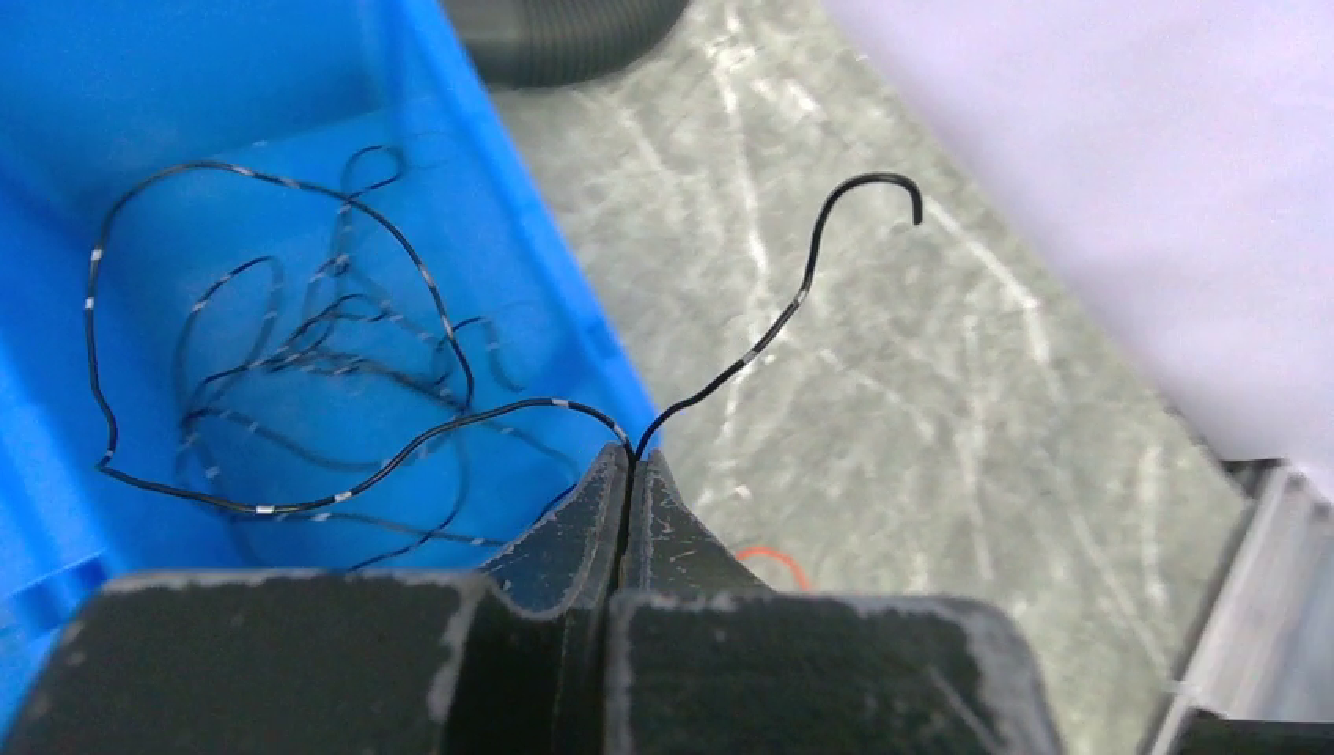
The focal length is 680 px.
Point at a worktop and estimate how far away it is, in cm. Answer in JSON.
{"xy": [946, 394], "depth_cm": 39.4}
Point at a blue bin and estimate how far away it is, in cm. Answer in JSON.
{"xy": [159, 95], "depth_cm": 24.2}
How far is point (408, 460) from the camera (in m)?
0.290
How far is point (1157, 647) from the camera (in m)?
0.409
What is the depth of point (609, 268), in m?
0.341
